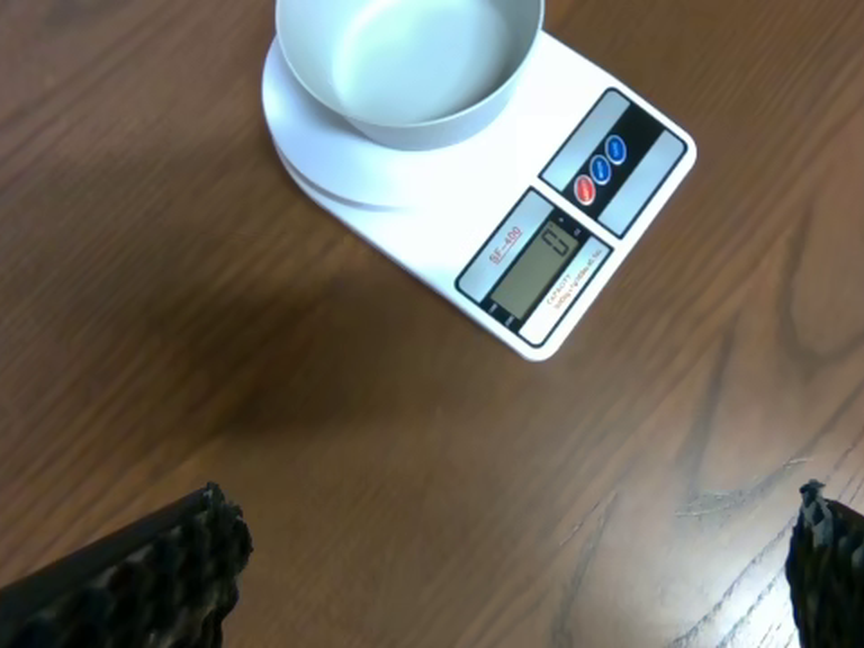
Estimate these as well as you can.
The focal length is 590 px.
how far is the scale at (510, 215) off the gripper centerline, left or right? I need it in mm. Count right as positive.
-5

The scale: still ahead of the fingertips after they advance 93 mm in the direction they face? Write 1 for yes and 0 for no.
1

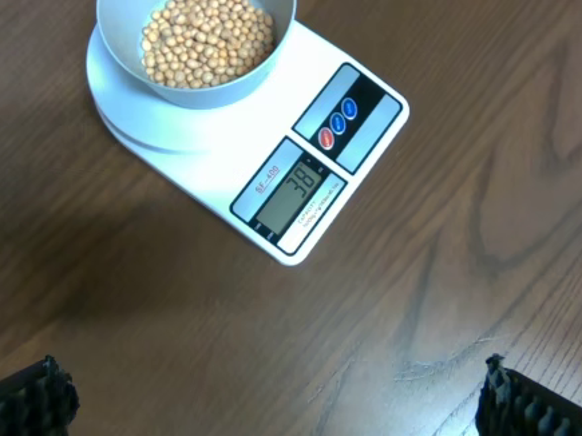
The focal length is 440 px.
how far is the scale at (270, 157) off the gripper centerline, left or right? I need it in mm. Positive means right.
-5

The scale: still ahead of the fingertips after they advance 300 mm in the direction they face? Write 1 for yes and 0 for no.
0

